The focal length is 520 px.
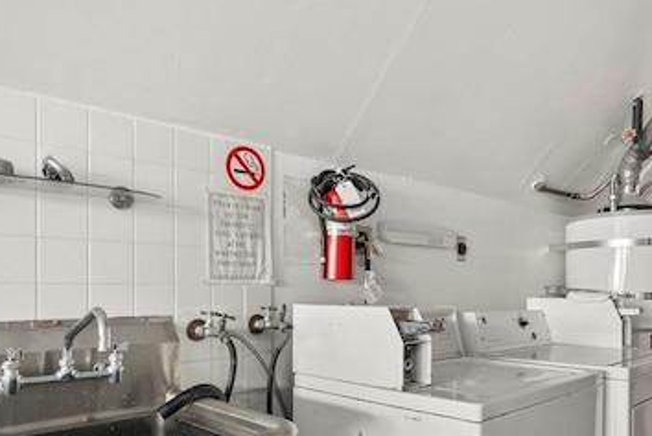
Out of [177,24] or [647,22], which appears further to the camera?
[647,22]

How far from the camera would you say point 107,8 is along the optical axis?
1393mm

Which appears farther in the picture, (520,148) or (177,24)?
(520,148)

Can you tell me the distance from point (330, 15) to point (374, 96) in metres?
0.35

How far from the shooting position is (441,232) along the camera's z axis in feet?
7.58

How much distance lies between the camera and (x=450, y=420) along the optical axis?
1198mm

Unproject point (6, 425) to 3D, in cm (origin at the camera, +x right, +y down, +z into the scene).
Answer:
(-76, 50, 129)

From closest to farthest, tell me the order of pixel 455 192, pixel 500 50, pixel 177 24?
1. pixel 177 24
2. pixel 500 50
3. pixel 455 192

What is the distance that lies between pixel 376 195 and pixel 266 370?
74 cm

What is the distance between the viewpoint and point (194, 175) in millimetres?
1698

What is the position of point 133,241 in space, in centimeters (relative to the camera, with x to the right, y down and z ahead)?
(-54, 8, 156)

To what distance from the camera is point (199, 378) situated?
1602 millimetres

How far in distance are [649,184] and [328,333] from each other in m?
2.53

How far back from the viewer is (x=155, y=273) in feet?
5.20

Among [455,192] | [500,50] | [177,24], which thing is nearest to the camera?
[177,24]

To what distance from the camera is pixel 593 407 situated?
1521mm

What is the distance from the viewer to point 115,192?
60.1 inches

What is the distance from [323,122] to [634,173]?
187 cm

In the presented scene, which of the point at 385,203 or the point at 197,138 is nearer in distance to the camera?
the point at 197,138

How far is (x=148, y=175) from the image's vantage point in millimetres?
1616

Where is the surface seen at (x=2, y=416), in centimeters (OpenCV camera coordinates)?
(-76, 48, 128)

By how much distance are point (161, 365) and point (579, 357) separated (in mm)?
1439

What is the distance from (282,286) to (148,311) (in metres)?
0.46
